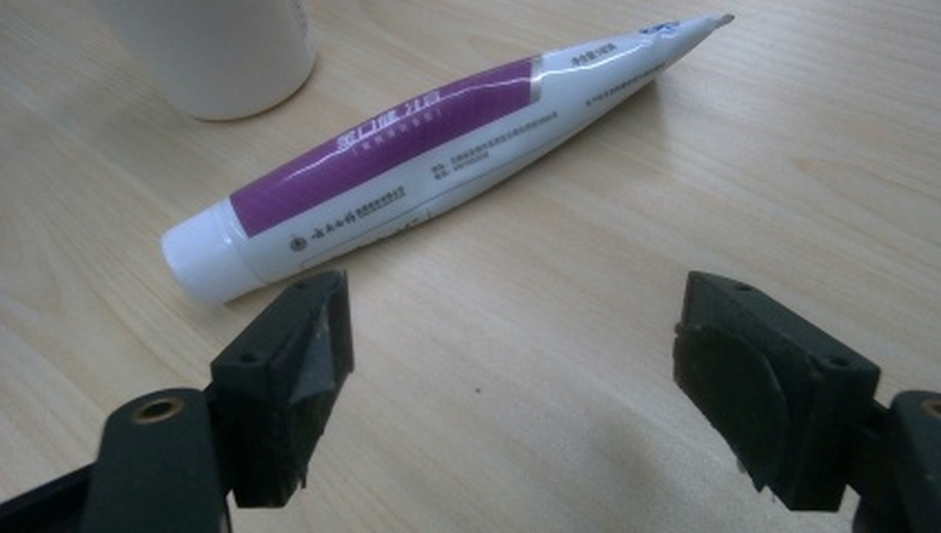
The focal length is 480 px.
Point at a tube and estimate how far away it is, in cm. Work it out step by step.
Pixel: (402, 167)
Endpoints: (426, 93), (476, 193)
Apparent size = sqrt((476 - 426)^2 + (193 - 93)^2) = 112 px
Real size: about 3.6 cm
Depth = focal length * real size / apparent size = 480 * 3.6 / 112 = 15.4 cm
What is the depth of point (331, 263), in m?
0.164
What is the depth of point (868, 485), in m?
0.061
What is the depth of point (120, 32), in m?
0.174
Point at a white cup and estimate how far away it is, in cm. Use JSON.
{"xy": [220, 49], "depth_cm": 18.0}
